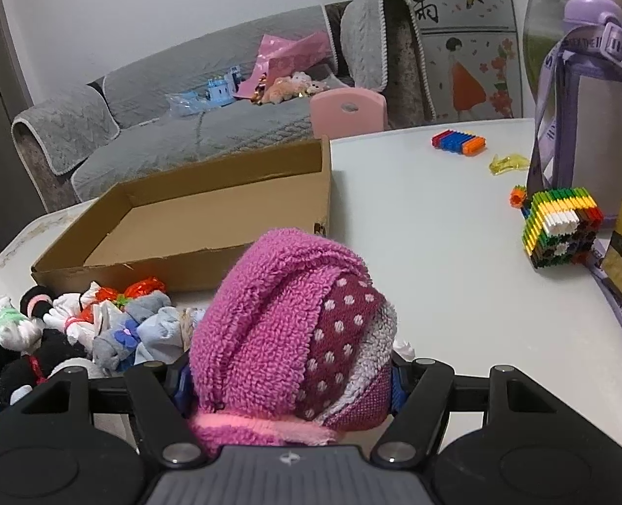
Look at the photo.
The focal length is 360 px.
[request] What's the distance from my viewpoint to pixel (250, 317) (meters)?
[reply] That's 0.095 meters.
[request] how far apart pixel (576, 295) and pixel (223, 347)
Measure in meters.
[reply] Around 0.250 meters, point to point.
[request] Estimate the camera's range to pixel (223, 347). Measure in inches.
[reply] 3.6 inches from the camera.
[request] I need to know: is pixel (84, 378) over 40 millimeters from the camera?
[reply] Yes.
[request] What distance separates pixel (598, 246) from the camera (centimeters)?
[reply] Depth: 23.7 centimeters.
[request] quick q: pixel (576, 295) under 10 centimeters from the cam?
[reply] No.
